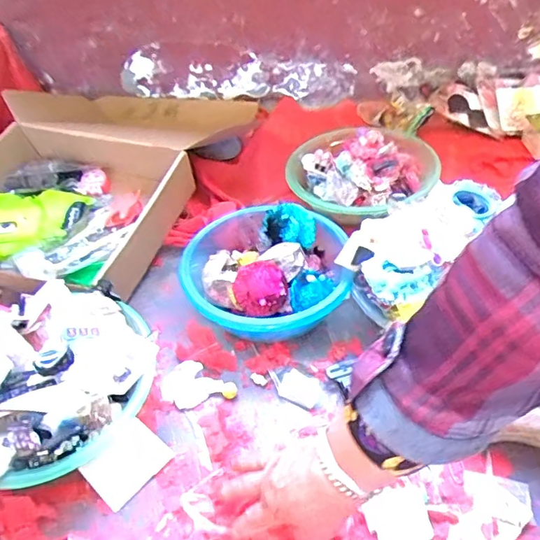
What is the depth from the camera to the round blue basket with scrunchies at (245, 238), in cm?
68.2
